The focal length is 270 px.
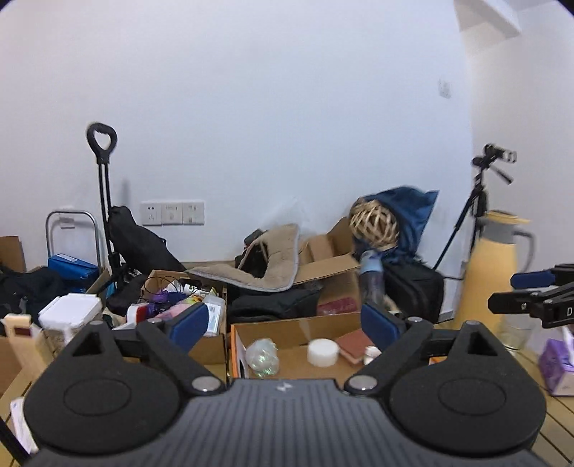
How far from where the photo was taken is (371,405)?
0.167ft

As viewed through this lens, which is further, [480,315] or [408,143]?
[408,143]

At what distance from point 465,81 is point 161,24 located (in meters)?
1.563

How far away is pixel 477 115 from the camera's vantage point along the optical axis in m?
1.351

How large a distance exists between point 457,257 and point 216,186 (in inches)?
50.96

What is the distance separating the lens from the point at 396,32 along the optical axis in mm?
930

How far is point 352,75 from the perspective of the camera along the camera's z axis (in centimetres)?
95.2

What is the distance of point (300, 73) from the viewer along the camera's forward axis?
2.994ft

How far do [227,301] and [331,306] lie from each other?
0.902 feet

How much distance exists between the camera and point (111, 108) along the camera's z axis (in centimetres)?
79.3

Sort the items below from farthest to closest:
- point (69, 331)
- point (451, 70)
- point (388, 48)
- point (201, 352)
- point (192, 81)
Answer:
point (451, 70) → point (388, 48) → point (192, 81) → point (201, 352) → point (69, 331)

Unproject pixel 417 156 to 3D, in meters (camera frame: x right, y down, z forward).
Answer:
(0.612, -0.386, 1.093)

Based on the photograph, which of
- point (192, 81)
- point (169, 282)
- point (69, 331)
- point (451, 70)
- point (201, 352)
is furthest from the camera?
point (451, 70)

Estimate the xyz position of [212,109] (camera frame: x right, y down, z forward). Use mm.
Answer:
(-270, -483, 889)

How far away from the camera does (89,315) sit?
37.2 centimetres

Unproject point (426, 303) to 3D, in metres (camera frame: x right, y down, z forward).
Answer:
(0.346, 0.157, 0.580)

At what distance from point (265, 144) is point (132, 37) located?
0.767 meters

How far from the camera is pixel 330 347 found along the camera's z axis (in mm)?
475

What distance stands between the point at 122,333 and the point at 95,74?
120.2cm

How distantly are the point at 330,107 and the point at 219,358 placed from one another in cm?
95.8

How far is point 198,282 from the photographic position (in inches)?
26.88

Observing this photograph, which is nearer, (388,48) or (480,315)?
(480,315)

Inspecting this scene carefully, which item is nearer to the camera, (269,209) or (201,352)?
(201,352)
